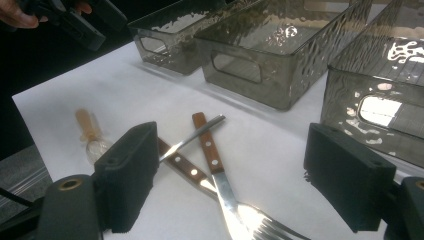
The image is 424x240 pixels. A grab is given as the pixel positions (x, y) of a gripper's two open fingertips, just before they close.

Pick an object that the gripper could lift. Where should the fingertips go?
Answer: [[74, 132], [99, 120]]

